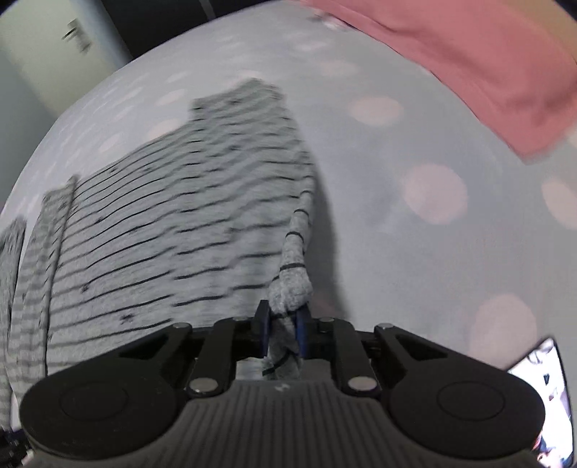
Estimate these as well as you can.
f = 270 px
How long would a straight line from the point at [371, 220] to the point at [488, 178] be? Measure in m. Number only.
0.162
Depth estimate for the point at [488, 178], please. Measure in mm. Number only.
247
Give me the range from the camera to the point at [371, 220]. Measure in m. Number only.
0.254
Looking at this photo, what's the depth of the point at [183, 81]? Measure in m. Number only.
0.554
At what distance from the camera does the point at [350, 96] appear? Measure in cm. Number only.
36.4
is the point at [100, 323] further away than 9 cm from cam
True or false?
True
